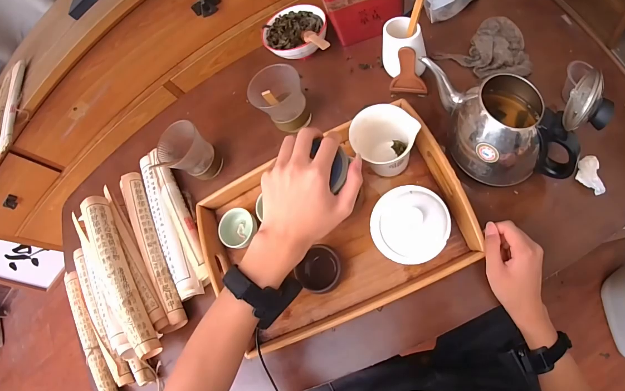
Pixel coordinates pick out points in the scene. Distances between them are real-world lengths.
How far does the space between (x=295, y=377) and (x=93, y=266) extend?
0.392 metres

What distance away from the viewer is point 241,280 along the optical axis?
0.337 metres

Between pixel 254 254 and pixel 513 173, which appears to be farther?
pixel 513 173

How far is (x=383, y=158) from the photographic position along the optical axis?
0.475 meters

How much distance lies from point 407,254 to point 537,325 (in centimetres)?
19.0

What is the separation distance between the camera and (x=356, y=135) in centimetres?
42.5

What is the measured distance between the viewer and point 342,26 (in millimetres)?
531

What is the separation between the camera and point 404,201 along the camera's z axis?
0.392 m

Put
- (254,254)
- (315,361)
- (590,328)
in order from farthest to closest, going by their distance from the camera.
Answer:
(590,328) → (315,361) → (254,254)

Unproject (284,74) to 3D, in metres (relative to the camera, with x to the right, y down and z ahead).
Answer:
(-0.043, -0.176, 0.476)

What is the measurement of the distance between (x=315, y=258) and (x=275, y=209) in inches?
4.82

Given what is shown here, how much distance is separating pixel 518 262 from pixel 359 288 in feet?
0.686

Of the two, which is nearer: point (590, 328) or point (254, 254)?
point (254, 254)

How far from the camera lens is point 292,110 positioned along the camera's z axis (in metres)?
0.509

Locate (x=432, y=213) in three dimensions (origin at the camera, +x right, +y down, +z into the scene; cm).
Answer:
(13.7, 1.9, 37.7)

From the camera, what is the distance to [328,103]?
560 mm

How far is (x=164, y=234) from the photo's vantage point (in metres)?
0.534

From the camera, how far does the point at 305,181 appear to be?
344 mm

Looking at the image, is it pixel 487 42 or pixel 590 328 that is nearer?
pixel 487 42

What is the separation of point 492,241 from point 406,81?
10.42 inches

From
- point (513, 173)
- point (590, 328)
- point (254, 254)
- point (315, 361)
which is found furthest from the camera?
point (590, 328)

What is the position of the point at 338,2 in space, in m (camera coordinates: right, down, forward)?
(0.032, -0.310, 0.482)

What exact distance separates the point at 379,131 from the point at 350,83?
0.478 feet
